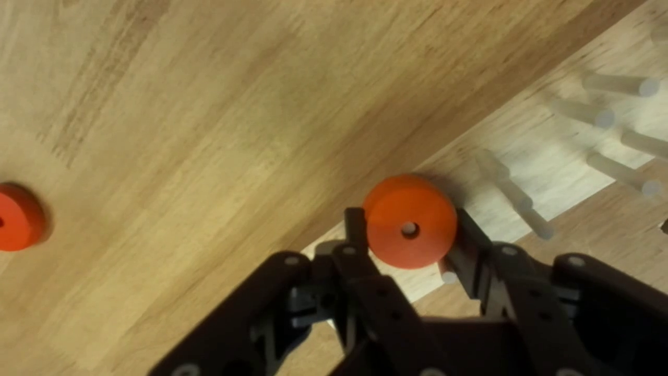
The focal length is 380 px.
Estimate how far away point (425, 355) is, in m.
0.07
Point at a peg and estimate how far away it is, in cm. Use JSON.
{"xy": [595, 115], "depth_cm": 13.3}
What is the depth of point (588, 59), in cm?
14.3
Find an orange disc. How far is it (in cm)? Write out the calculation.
Position in the image: (411, 214)
Edge pixels: (404, 175), (418, 268)
Size in the image = sqrt((418 - 404)^2 + (268 - 175)^2) = 94 px
Physical size: about 3.8 cm
Depth = focal length * physical size / size in the image = 380 * 3.8 / 94 = 15.4 cm
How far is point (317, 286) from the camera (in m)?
0.12
